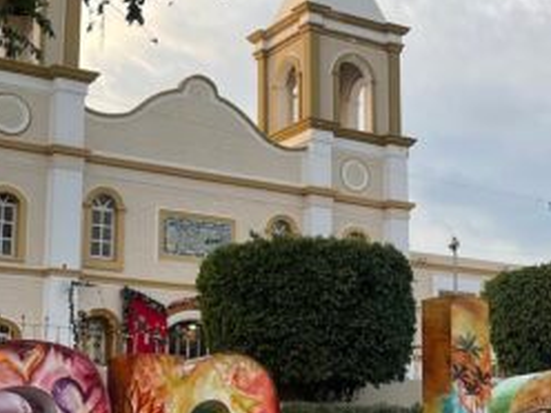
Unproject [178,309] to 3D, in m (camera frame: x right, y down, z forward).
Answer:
(-2.20, 2.40, 28.06)

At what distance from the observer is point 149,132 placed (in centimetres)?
2982

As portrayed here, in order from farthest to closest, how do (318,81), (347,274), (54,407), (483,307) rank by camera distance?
(318,81) > (347,274) > (483,307) > (54,407)

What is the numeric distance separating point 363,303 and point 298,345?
44.3 inches

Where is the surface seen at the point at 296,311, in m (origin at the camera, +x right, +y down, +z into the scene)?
(0.28, 1.38, 15.63)

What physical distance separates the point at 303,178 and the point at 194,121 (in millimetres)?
3275

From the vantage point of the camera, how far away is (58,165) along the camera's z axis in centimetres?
2788

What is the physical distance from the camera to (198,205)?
30.0 meters

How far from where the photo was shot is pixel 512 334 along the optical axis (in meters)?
18.5

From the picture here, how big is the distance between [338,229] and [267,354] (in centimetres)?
1657

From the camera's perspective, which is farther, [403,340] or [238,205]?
[238,205]

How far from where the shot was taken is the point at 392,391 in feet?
59.6

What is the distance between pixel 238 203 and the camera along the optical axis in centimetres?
3070

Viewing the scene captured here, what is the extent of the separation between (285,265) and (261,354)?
122cm

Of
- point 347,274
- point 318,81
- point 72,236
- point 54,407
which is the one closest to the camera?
point 54,407

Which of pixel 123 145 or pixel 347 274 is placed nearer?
pixel 347 274

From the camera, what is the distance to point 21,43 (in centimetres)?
1146

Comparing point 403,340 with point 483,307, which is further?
point 403,340

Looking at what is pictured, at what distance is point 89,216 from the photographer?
2850 cm

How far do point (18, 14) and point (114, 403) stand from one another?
19.6 ft

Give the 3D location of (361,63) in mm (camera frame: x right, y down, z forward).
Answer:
(2420, -4035, 33568)

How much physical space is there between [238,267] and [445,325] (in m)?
9.98

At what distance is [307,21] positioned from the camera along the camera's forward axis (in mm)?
32679
